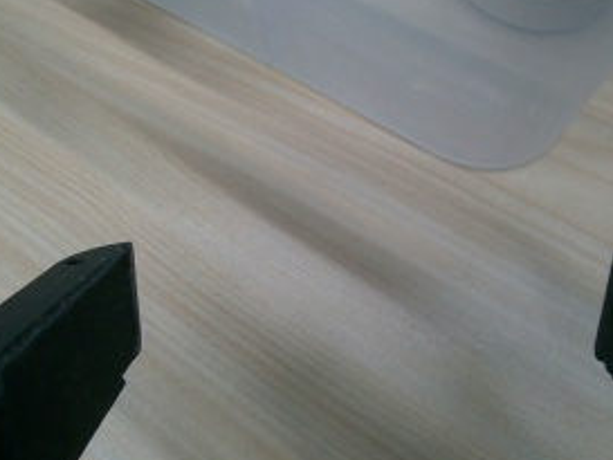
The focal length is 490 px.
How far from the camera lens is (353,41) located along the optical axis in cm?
16.9

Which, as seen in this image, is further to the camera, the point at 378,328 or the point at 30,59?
the point at 30,59

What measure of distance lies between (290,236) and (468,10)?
0.108 metres

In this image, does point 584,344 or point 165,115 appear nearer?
point 584,344

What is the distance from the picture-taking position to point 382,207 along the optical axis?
0.473ft

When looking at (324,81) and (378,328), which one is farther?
(324,81)

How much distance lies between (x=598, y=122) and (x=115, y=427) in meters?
0.167

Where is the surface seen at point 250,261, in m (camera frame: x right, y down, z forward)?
(-0.016, 0.009, 0.139)

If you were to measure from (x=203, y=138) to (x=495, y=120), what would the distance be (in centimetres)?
9.4

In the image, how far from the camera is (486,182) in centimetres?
14.6

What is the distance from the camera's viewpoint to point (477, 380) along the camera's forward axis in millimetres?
124

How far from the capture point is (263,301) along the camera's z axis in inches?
5.27

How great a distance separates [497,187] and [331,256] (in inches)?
2.17

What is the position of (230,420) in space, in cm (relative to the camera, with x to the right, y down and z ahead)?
(-1.9, 4.7, 12.2)

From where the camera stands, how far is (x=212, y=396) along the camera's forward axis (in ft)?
0.408

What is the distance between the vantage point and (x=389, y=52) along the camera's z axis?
0.167 m

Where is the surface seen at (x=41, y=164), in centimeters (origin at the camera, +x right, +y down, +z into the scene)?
(-8.2, -2.0, 15.3)

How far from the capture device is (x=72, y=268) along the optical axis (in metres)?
0.078

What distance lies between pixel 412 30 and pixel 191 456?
151mm

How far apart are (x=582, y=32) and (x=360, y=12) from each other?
79mm

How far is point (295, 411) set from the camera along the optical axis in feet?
0.401
